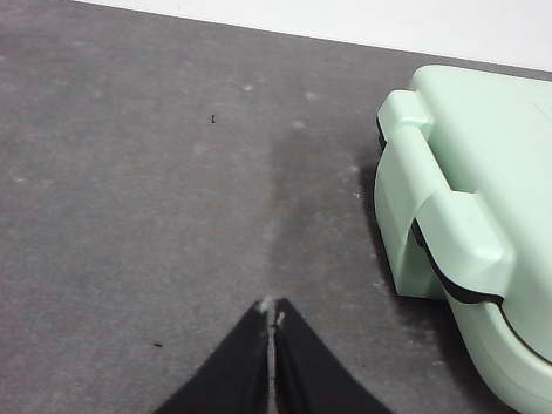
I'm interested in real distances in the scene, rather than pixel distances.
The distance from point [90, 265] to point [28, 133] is 157 millimetres.
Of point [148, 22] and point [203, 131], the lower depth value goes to point [203, 131].
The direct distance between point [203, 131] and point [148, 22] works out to 281 millimetres.
